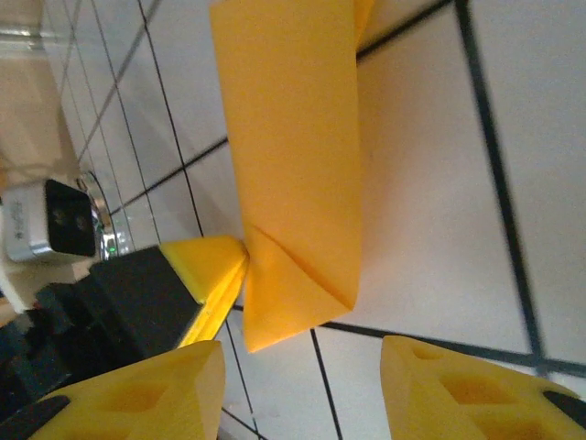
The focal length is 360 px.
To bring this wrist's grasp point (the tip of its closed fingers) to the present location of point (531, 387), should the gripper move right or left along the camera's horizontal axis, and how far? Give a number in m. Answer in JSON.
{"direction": "right", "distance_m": 0.040}

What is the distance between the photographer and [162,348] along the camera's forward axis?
0.153 metres

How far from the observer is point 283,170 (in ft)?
0.505

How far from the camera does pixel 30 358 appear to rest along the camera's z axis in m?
0.148

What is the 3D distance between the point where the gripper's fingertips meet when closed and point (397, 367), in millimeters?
26

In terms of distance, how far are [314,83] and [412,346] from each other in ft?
0.310

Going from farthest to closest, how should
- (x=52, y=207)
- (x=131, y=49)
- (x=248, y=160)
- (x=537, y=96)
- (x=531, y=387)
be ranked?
(x=131, y=49) → (x=52, y=207) → (x=248, y=160) → (x=537, y=96) → (x=531, y=387)

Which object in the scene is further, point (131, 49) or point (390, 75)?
point (131, 49)

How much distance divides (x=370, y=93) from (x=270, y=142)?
0.051 metres

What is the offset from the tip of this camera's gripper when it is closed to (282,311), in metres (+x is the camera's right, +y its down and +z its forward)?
(-0.007, 0.007, 0.080)

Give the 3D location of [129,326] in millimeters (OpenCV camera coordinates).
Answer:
(-71, 44, 155)

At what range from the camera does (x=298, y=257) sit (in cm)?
16.2

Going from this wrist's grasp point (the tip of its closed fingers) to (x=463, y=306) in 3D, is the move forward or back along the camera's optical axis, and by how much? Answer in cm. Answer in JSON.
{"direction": "forward", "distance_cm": 1.8}

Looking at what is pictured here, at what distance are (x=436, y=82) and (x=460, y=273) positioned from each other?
0.056 metres

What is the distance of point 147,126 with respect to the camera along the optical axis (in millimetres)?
287

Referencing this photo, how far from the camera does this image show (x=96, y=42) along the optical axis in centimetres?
34.1

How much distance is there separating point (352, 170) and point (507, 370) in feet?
0.261

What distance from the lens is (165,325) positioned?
15.6cm

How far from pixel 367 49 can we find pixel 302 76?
0.027 m

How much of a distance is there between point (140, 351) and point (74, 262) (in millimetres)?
82

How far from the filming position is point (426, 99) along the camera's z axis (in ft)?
0.342

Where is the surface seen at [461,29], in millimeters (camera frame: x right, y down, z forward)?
(44, -50, 93)

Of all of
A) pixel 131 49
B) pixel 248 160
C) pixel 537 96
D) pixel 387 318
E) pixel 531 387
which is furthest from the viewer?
pixel 131 49

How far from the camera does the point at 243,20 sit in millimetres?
147

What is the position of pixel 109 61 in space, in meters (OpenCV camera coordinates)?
(-0.167, -0.147, 0.326)

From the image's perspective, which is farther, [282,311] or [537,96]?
[282,311]

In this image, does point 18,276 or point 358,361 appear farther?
point 18,276
